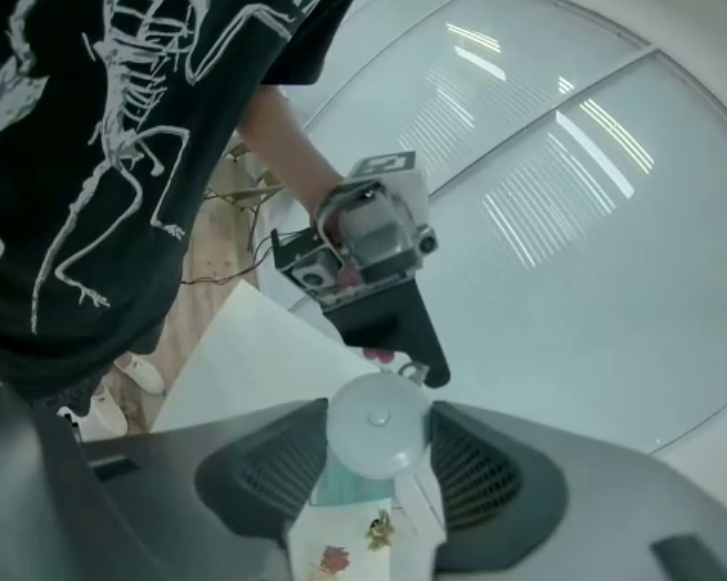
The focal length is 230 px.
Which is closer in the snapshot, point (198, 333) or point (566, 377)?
point (566, 377)

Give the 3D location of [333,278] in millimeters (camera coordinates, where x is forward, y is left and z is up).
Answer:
(198, 26, 11)

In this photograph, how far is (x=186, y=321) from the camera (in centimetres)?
103.0

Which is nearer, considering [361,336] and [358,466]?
[358,466]

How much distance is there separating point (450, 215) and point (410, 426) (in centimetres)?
76.2

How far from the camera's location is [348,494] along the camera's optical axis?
43.1 cm

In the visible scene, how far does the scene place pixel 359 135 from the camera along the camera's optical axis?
1.020 meters

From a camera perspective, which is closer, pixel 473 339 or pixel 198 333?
pixel 473 339

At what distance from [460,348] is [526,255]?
357mm

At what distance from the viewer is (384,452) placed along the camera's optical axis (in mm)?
99

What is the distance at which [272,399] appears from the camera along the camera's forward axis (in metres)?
0.481

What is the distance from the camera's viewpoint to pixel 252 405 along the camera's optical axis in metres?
0.442

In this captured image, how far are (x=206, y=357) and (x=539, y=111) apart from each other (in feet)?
3.834

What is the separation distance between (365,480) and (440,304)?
56.4 centimetres

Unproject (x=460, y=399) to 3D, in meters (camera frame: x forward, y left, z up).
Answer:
(0.688, -0.318, -0.363)

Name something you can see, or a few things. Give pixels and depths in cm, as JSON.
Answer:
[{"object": "small round pale-grey tape measure", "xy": [381, 422], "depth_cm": 10.3}]

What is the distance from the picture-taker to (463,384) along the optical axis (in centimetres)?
68.6

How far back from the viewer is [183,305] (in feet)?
3.449
